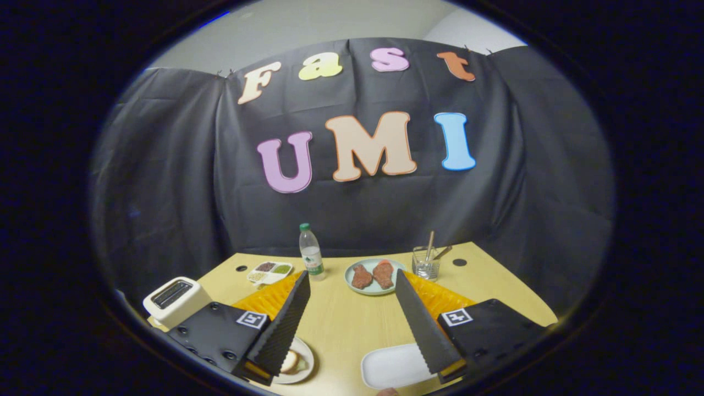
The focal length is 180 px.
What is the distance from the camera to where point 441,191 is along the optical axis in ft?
2.312

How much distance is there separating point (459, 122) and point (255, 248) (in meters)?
1.235

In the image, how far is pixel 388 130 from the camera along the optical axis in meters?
0.666

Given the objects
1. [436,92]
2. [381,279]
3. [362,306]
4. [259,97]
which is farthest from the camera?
[259,97]

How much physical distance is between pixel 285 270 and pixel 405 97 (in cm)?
94.1

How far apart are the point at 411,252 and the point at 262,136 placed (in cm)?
90.9

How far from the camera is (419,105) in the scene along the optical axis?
2.059ft

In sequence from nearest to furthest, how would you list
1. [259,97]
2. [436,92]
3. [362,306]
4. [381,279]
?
1. [362,306]
2. [381,279]
3. [436,92]
4. [259,97]

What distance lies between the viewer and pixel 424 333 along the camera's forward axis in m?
0.067

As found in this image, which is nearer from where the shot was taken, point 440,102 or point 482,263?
point 482,263

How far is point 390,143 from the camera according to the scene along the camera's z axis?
0.677 meters

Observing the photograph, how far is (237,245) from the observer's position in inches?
32.68

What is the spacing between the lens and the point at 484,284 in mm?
408

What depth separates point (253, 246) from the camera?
0.843 meters

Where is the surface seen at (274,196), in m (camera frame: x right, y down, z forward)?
(-0.381, -0.048, 0.774)

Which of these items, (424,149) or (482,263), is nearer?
(482,263)

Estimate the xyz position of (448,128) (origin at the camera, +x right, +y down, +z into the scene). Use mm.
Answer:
(395, -378, 637)

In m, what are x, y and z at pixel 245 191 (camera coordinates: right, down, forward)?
(-0.556, -0.078, 0.783)

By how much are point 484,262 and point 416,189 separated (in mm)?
444

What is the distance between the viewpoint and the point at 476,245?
678 millimetres

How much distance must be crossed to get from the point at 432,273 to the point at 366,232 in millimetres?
359

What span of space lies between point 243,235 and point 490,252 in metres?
1.326

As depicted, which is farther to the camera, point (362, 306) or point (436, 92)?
point (436, 92)
